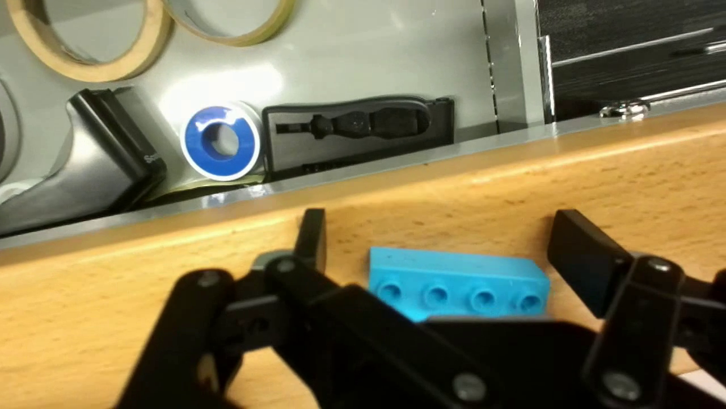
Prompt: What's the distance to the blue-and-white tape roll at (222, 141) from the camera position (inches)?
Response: 11.9 inches

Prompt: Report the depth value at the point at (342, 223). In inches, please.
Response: 6.1 inches

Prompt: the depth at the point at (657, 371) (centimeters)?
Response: 7.0 centimeters

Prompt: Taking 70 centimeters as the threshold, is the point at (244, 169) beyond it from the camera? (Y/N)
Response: N

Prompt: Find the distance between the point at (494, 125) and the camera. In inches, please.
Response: 12.0 inches

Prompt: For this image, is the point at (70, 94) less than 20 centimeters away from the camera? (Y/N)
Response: N

